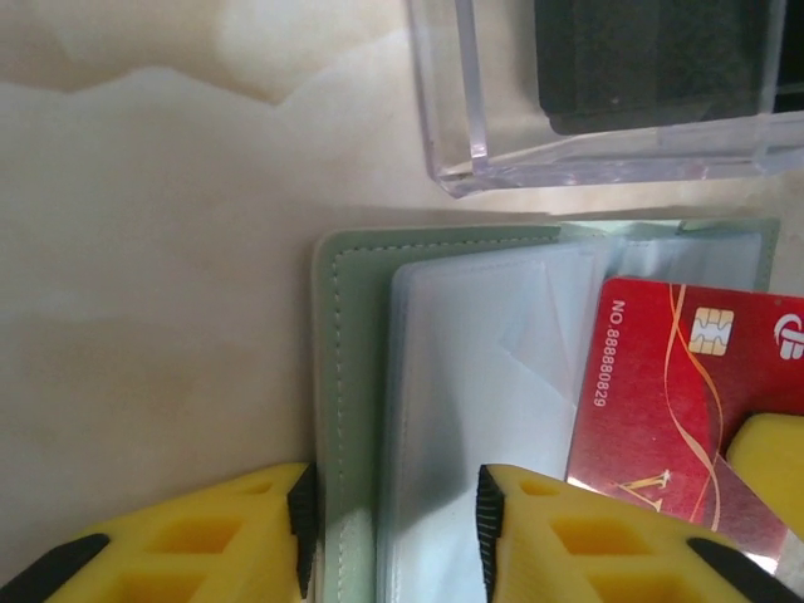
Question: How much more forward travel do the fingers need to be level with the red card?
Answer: 0.03 metres

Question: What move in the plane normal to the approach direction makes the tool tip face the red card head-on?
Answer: 0.07 metres right and 0.01 metres up

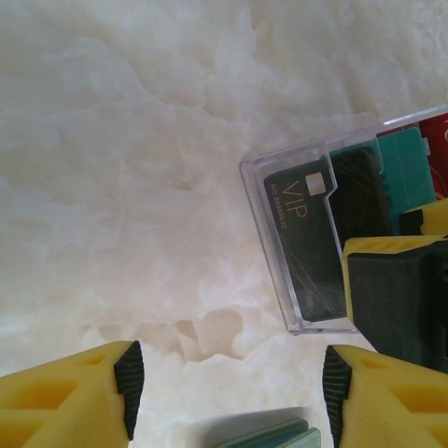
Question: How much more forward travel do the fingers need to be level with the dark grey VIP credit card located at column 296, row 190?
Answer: 0.11 metres

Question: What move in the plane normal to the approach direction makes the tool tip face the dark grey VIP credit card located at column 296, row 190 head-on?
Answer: 0.03 metres right and 0.00 metres up

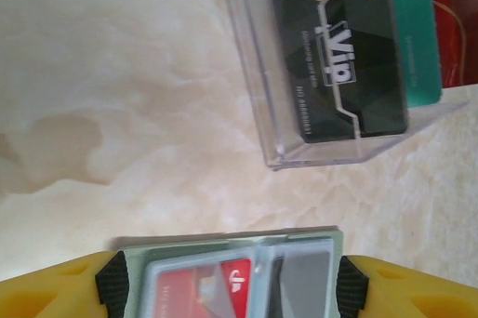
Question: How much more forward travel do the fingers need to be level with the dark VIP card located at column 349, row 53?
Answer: 0.11 metres

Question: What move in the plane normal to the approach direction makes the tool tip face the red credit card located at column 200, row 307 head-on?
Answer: 0.01 metres left and 0.06 metres down

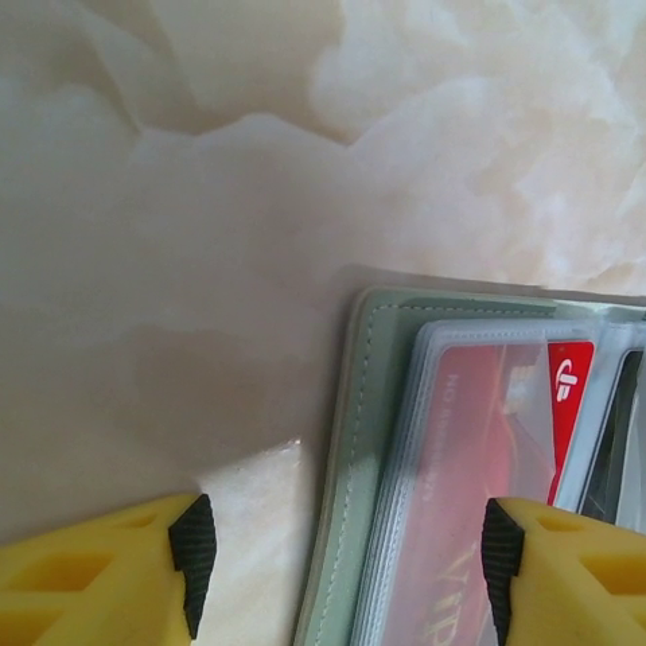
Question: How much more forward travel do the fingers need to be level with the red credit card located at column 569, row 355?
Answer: 0.04 metres

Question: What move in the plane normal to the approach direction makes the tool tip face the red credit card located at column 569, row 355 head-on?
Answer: 0.05 metres right and 0.01 metres up

